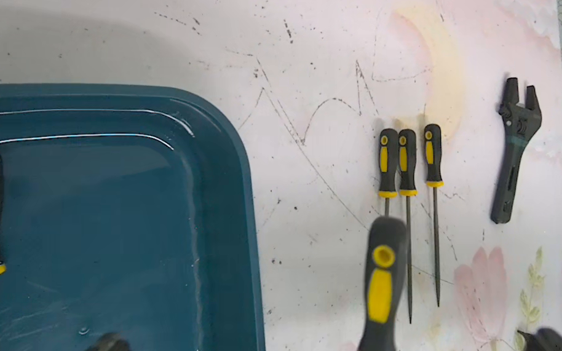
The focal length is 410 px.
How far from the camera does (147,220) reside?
0.945 feet

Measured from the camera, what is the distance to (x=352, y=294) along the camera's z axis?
37.8cm

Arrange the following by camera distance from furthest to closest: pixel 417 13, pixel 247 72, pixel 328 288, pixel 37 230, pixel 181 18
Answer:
1. pixel 417 13
2. pixel 328 288
3. pixel 247 72
4. pixel 181 18
5. pixel 37 230

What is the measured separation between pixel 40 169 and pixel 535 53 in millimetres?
635

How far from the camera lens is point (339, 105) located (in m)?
0.377

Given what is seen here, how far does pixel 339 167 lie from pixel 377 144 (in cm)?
5.3

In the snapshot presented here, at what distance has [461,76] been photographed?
1.558 ft

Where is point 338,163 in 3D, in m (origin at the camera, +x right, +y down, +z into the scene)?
(0.054, -0.012, 0.374)

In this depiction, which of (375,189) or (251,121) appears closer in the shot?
(251,121)

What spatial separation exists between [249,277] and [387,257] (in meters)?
0.114

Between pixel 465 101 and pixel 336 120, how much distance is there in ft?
0.675

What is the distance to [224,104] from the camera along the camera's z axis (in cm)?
31.9

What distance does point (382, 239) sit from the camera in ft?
0.536

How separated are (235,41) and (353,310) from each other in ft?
0.784

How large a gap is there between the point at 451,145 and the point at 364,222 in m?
0.155

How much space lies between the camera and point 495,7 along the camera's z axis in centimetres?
52.2

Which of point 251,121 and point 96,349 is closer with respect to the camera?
point 96,349

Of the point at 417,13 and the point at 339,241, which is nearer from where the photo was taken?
the point at 339,241

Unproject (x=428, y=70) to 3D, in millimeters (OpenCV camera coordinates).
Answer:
(169, -112, 443)

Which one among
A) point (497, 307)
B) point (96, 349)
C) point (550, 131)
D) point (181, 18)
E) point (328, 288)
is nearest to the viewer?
point (96, 349)

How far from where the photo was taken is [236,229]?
267 mm

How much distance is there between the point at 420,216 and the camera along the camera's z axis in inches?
16.81

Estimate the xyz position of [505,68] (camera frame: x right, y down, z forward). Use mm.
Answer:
(312, -138, 528)
